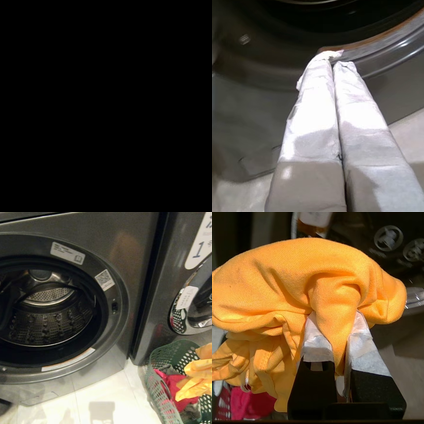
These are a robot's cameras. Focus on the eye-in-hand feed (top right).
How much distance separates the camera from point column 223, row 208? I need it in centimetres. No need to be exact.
Point column 223, row 208 sits about 72 cm away.

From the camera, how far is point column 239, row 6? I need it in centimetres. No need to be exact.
Estimated at 37 cm.

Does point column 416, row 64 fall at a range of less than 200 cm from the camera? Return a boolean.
true

